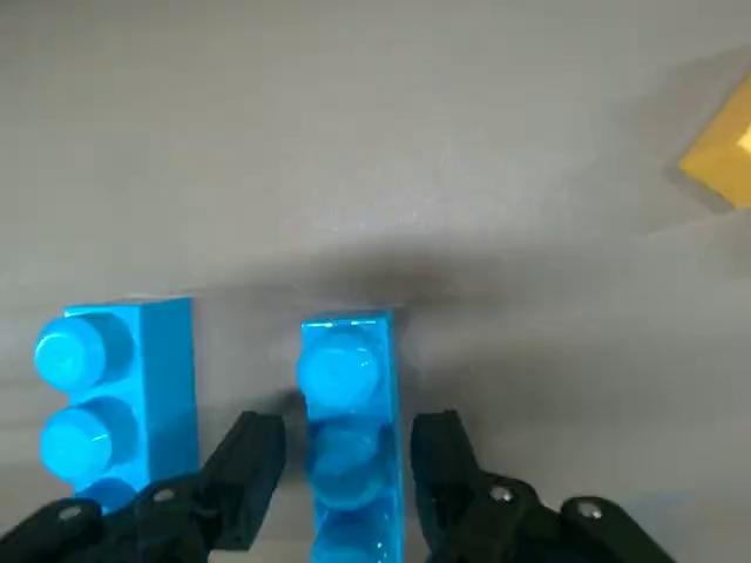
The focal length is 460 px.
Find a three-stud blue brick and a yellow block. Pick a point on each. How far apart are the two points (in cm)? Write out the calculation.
Three-stud blue brick: at (121, 357), depth ≈ 16.1 cm
Yellow block: at (718, 158), depth ≈ 16.0 cm
Difference across the image ≈ 22.5 cm
Depth difference = 16.1 - 16.0 = 0.1 cm
Distance = √(difference across the image² + depth difference²) = √(22.5² + 0.1²) = 22.5 cm
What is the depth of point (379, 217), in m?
0.195
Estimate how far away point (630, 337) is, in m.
0.187
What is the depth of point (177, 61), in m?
0.200
